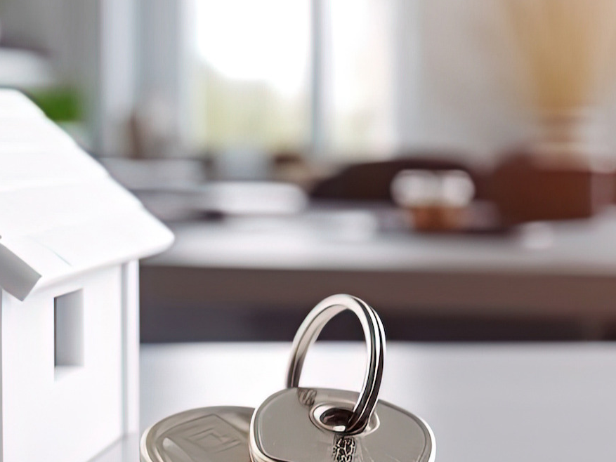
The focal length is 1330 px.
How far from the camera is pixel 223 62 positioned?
6.72m

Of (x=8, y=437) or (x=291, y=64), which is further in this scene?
(x=291, y=64)

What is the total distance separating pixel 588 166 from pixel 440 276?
36.1 inches

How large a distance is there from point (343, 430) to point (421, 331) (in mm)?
1944

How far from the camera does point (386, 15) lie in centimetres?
640

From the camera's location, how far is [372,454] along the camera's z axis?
1.43 ft

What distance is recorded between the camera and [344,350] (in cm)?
99

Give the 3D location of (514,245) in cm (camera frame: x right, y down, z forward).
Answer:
(31, 2, 203)

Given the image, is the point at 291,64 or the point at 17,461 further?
the point at 291,64

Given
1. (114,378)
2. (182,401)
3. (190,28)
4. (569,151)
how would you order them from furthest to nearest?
1. (190,28)
2. (569,151)
3. (182,401)
4. (114,378)

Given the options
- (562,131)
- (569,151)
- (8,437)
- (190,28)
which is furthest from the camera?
(190,28)

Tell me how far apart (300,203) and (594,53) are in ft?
9.15

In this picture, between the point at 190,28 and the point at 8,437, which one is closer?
the point at 8,437

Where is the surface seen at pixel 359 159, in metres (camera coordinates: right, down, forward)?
(0.23, -0.32, 6.01)

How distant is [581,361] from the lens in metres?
0.91

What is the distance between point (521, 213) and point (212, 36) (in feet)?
14.5

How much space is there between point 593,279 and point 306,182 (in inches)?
130

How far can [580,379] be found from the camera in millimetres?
834

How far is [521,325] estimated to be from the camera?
2.22 metres

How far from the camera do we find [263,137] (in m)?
6.70

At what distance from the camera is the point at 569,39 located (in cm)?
580

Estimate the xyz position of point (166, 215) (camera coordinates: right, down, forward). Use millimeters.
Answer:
(-274, -30, 2563)

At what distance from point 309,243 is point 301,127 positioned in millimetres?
4606
